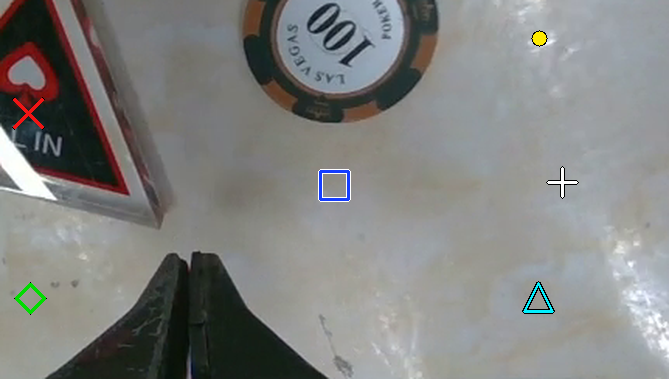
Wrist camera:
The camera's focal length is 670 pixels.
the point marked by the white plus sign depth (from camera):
164 mm
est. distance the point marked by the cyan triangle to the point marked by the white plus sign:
33 mm
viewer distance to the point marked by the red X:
143 mm
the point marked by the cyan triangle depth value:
179 mm
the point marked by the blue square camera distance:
161 mm
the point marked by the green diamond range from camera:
172 mm
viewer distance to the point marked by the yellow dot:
147 mm
